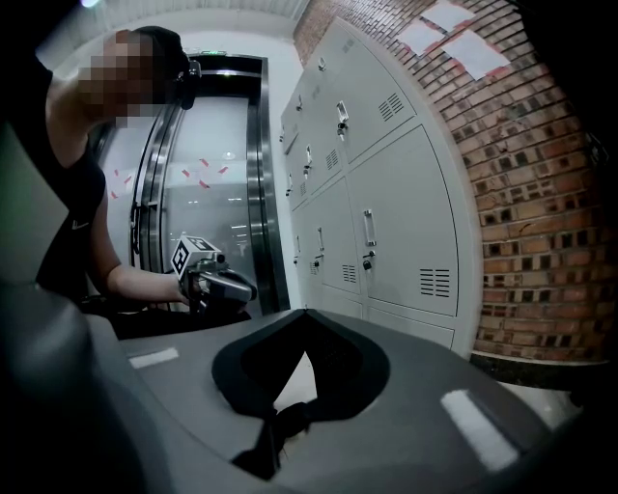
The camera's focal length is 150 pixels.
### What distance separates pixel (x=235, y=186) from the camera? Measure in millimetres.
1034mm

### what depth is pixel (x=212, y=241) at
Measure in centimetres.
95.7cm

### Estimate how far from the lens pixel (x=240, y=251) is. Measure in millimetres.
1021mm

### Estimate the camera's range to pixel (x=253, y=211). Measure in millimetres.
1066mm

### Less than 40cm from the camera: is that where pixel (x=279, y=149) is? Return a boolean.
False

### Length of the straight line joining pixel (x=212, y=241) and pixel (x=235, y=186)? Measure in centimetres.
45.9cm

